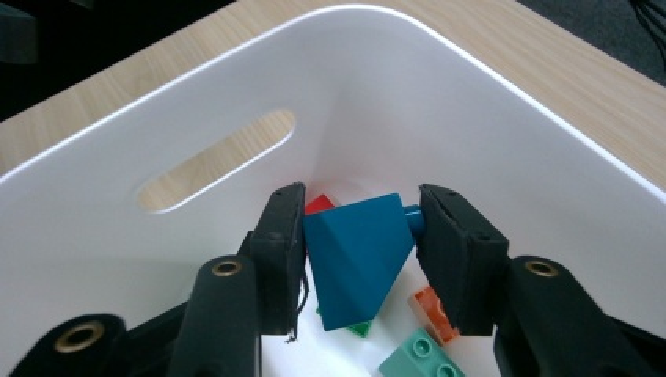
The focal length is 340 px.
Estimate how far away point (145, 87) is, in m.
0.337
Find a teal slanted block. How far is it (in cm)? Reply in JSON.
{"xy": [358, 241], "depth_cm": 9.0}
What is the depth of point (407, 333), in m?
0.208
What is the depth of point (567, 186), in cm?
11.0
